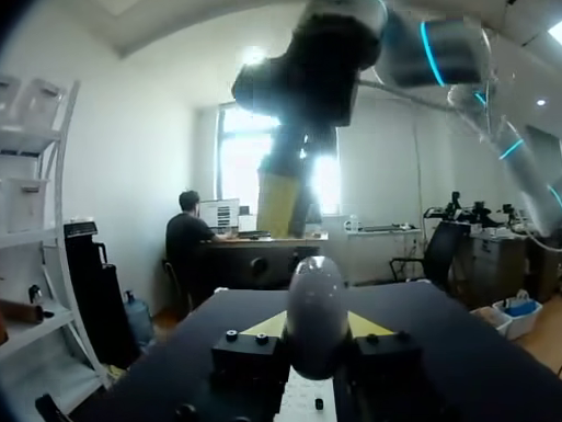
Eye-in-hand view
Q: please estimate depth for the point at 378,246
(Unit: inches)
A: About 87 in from the camera.
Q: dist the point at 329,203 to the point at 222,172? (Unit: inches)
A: Somewhere around 61 in.
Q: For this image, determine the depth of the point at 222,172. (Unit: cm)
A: About 320 cm.
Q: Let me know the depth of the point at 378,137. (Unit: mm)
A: That's 2695 mm.
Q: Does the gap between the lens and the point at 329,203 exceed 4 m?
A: Nope.
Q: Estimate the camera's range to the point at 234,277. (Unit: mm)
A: Roughly 2304 mm from the viewpoint.
